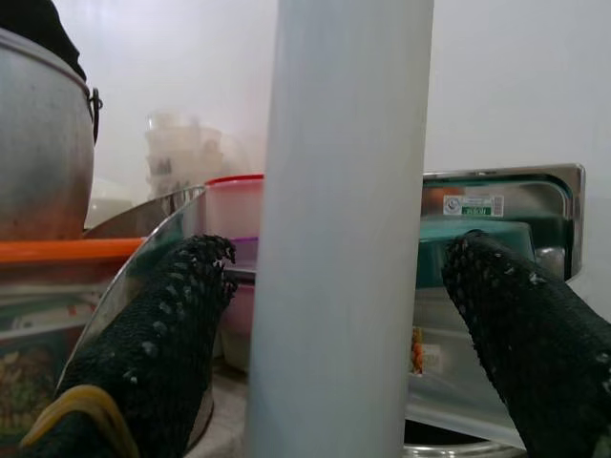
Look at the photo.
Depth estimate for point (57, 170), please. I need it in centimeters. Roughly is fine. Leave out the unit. 45
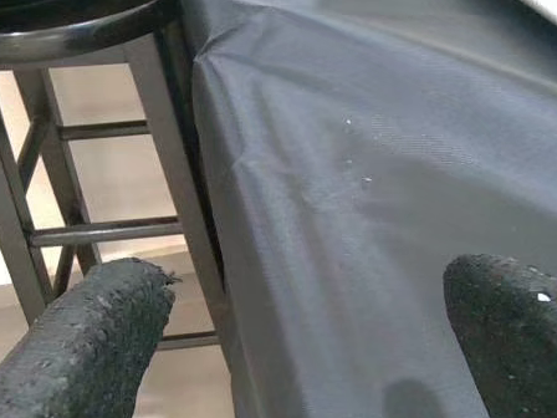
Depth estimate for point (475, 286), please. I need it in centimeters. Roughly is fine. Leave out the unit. 9
